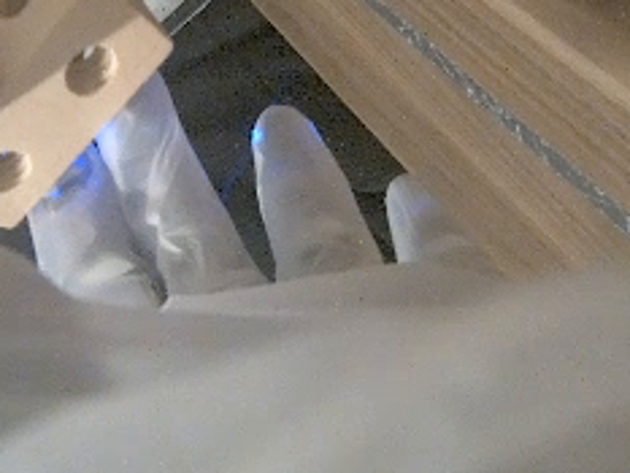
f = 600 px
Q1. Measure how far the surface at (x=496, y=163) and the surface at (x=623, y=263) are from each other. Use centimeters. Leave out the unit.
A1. 8.9

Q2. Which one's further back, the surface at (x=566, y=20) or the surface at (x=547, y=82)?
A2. surface at (x=547, y=82)

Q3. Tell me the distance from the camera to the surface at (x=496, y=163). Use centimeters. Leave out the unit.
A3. 37.9

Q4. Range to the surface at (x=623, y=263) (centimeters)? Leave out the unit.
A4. 32.1

